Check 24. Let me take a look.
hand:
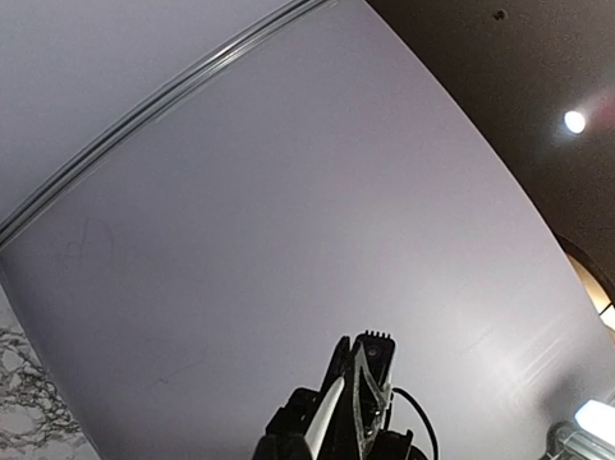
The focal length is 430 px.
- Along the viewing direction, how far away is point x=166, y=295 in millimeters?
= 759
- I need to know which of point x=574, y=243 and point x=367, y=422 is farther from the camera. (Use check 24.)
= point x=574, y=243
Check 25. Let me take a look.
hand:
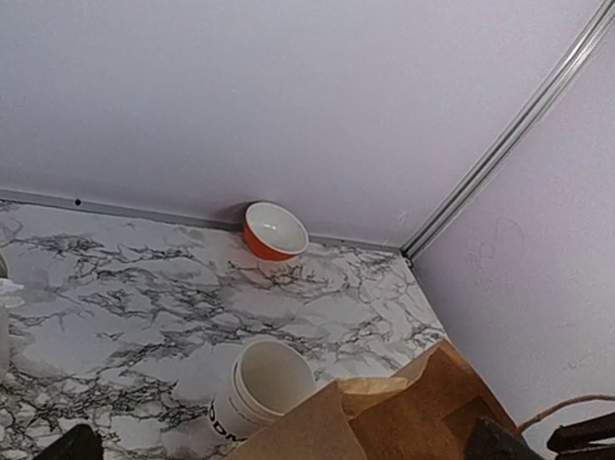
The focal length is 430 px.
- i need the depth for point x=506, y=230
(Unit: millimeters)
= 865
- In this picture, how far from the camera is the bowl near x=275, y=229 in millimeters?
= 764
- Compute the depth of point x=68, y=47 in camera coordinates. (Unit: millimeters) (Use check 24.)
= 536
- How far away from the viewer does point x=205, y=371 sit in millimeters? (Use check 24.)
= 738
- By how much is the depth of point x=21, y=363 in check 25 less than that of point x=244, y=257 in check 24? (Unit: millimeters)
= 375
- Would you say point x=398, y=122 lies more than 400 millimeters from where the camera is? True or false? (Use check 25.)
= True
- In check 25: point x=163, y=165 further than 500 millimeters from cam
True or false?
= True
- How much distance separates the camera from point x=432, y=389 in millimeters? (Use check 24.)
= 715
